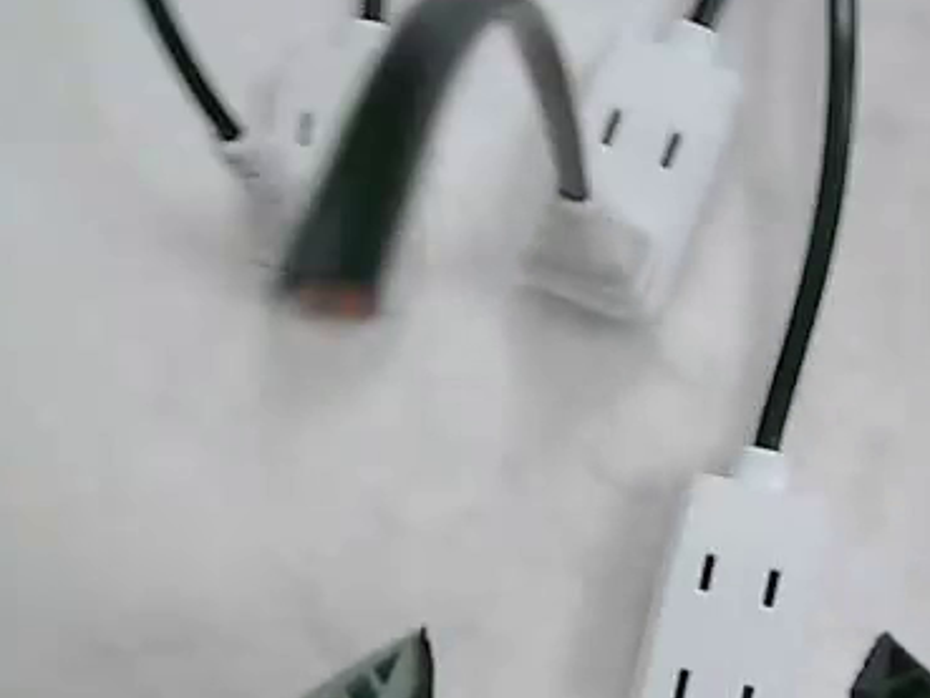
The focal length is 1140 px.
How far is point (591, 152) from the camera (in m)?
0.225
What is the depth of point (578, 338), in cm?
23.1
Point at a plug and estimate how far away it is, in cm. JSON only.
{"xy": [661, 102], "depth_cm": 22.3}
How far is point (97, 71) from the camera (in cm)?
25.1
